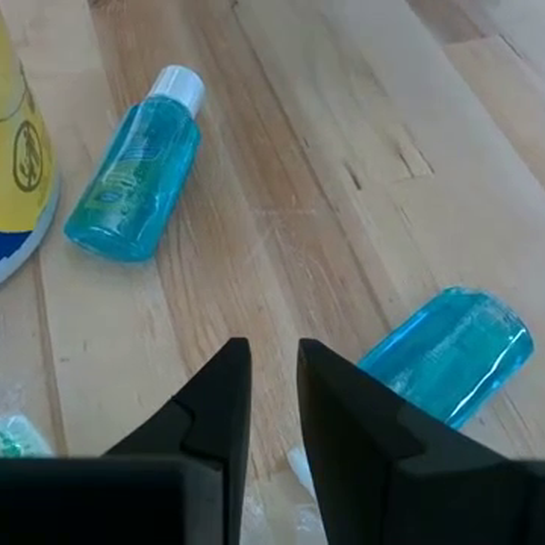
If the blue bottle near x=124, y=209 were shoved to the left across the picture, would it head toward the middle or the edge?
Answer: the edge
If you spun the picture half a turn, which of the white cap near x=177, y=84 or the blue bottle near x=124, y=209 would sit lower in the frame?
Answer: the white cap
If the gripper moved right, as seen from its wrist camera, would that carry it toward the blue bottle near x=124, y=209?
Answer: no
